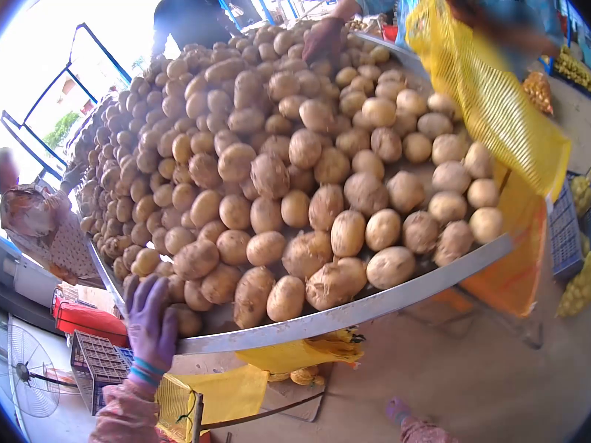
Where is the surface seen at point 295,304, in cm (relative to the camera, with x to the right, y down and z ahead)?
(0.0, 10.1, 26.4)

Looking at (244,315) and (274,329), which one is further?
(244,315)

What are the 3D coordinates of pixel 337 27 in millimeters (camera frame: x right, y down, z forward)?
(95, -458, 385)

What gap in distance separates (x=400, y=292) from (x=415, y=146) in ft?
0.751

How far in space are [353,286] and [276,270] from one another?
0.122m

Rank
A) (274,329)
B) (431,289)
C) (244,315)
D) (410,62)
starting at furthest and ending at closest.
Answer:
(410,62)
(244,315)
(274,329)
(431,289)

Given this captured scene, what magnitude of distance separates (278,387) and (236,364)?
0.250 metres

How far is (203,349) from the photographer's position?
261mm

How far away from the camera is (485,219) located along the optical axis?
0.711ft

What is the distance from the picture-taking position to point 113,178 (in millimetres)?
436

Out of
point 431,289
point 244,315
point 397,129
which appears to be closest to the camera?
point 431,289

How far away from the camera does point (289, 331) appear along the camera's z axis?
239mm

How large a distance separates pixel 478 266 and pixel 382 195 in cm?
15.9

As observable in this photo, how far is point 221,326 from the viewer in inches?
12.83

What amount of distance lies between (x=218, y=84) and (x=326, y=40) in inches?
10.64

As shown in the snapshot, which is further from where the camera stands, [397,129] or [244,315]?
[397,129]

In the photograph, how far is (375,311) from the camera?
0.725 ft

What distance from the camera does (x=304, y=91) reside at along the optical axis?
1.259 feet

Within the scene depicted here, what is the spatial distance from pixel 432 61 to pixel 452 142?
0.536ft

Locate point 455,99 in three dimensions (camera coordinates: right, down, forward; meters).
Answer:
(0.278, -0.214, 0.281)

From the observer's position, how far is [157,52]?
91.4 centimetres

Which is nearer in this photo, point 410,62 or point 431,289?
point 431,289

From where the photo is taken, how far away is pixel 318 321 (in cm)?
23.4
